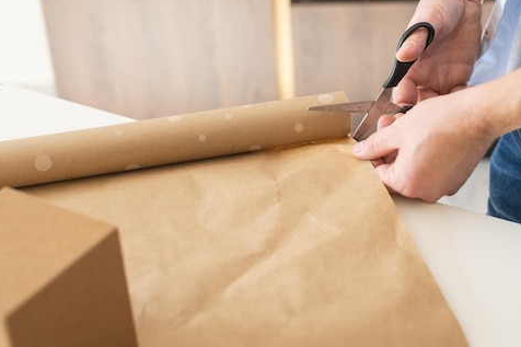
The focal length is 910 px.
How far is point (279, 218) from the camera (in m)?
0.853
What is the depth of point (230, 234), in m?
0.834
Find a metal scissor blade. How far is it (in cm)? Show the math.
Location: (345, 107)
Edge pixels: (308, 108), (371, 106)
Size in pixels = sqrt((371 - 308)**2 + (108 - 106)**2) = 63 px
Actual size ~ 6.9 cm
Distance = focal length * actual size / size in pixels = 910 * 6.9 / 63 = 99.7 cm
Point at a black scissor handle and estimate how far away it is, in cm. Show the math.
Location: (406, 65)
Edge pixels: (388, 88), (427, 22)
Size in pixels = sqrt((427 - 388)**2 + (88 - 22)**2) = 77 px
Actual size ~ 8.4 cm
Distance = focal length * actual size / size in pixels = 910 * 8.4 / 77 = 99.3 cm
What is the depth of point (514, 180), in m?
1.080
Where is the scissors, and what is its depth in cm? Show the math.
Location: (385, 93)
Edge pixels: (351, 136), (432, 25)
Size in pixels = sqrt((432 - 351)**2 + (136 - 25)**2) = 137 px
Actual size ~ 15.2 cm
Distance = focal length * actual size / size in pixels = 910 * 15.2 / 137 = 101.0 cm
